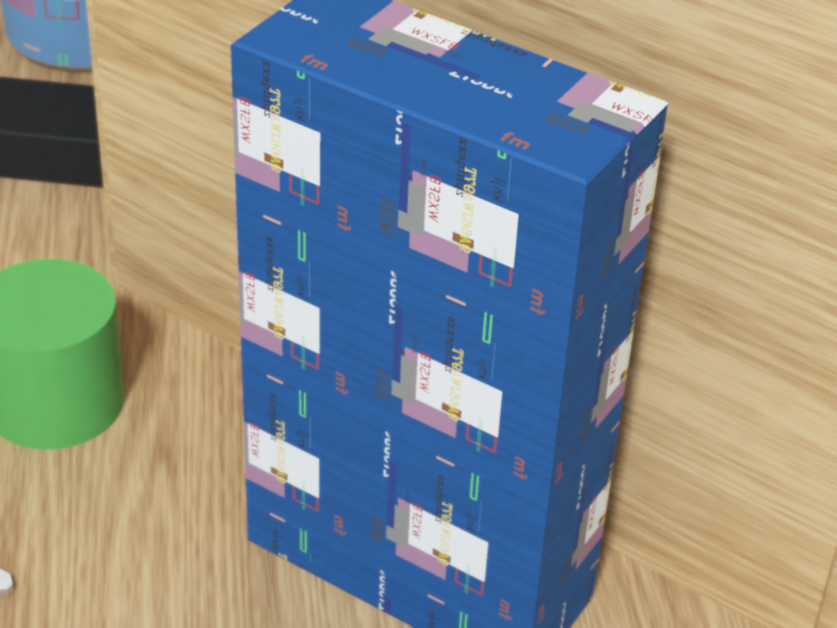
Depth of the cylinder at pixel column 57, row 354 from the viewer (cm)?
53.2 centimetres.
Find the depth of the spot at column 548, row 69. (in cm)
41.5 centimetres.
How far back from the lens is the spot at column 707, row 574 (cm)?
51.4 centimetres.
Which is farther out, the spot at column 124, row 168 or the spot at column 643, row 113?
The spot at column 124, row 168.
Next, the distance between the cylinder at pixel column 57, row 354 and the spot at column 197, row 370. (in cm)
6.4 centimetres.
